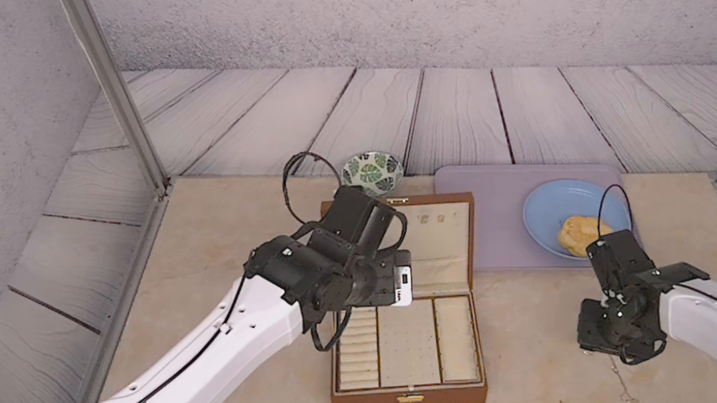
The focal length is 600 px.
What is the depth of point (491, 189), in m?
1.220
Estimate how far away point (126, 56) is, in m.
1.056
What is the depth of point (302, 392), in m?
0.942
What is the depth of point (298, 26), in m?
1.023
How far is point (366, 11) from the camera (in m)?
0.998
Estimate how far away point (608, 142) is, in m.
1.210
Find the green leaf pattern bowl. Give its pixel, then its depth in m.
(378, 171), 1.217 m
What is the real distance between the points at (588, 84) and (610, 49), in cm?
7.5
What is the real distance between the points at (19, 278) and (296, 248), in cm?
50.5
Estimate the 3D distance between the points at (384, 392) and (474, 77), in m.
0.569
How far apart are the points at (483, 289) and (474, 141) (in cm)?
31.2
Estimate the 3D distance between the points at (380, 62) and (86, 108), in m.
0.506
